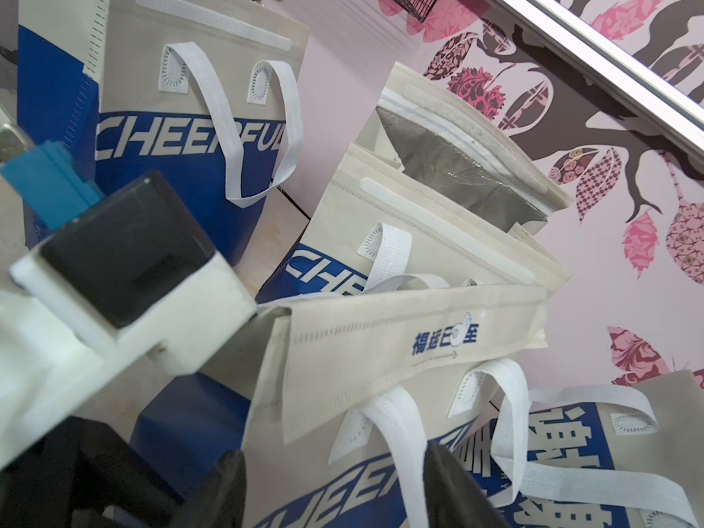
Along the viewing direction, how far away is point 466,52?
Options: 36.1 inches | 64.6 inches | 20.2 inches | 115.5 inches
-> 20.2 inches
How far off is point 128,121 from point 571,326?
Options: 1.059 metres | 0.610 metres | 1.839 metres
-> 0.610 metres
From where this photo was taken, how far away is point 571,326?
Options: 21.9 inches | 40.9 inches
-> 21.9 inches
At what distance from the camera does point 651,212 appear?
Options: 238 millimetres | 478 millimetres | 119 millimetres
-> 478 millimetres
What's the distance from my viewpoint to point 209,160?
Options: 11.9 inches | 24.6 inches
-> 11.9 inches
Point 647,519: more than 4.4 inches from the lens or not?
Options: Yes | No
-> Yes
